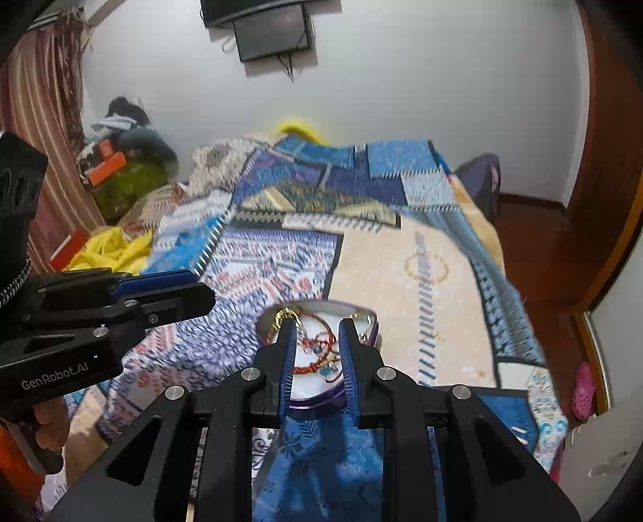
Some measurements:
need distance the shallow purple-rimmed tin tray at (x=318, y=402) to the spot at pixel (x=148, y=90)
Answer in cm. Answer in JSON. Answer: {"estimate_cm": 200.9}
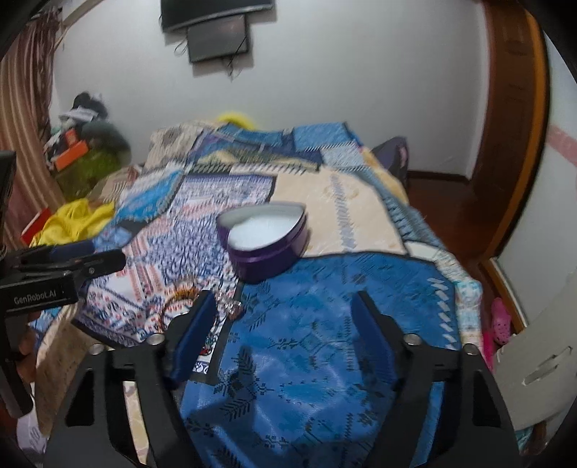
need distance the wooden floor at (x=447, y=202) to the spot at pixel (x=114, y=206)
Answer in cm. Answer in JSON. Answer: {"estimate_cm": 203.9}
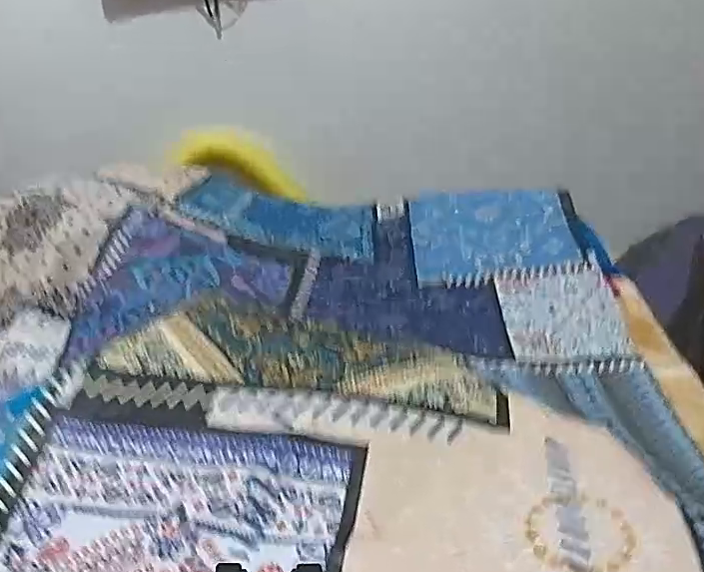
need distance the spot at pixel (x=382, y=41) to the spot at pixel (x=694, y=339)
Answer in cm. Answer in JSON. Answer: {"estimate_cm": 93.5}
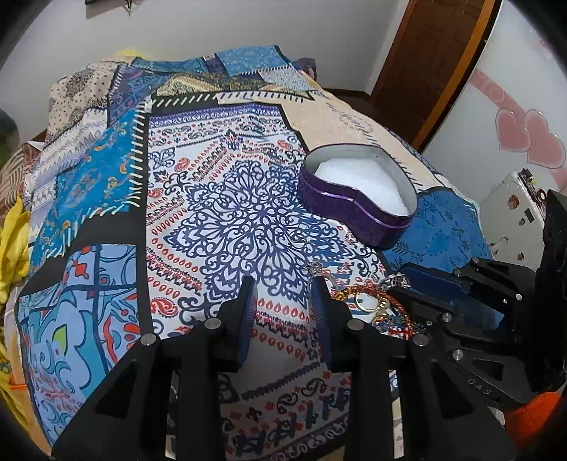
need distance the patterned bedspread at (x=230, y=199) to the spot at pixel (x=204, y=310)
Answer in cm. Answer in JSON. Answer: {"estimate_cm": 9.5}
